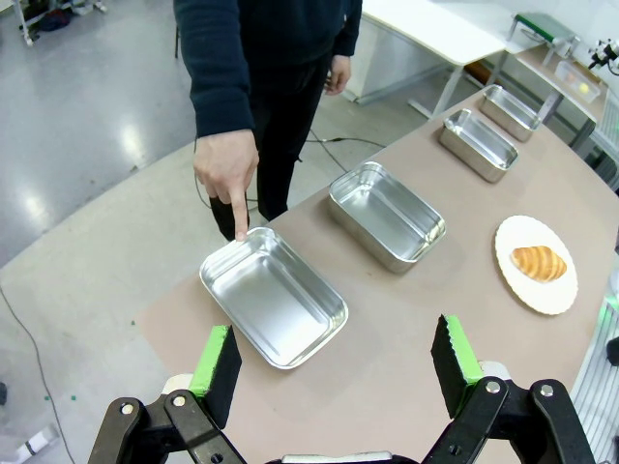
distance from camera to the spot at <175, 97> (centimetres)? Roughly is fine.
approximately 206 centimetres
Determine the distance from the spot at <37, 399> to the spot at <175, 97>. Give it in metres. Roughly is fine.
approximately 1.91 metres
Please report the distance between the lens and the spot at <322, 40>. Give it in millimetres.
approximately 710 millimetres
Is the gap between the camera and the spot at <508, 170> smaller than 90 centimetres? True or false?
true
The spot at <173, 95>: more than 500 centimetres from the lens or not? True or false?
false
